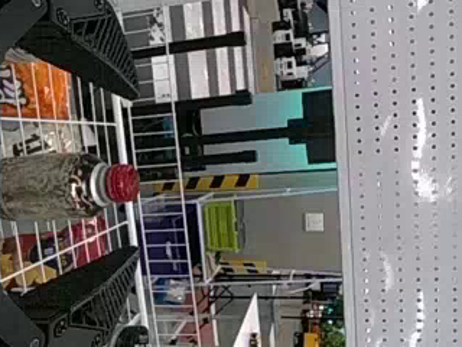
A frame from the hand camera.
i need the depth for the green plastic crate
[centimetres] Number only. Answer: 194.5
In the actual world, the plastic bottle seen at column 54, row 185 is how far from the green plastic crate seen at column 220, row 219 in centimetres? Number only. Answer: 169.4
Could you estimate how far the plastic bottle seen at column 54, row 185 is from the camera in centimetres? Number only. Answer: 27.6
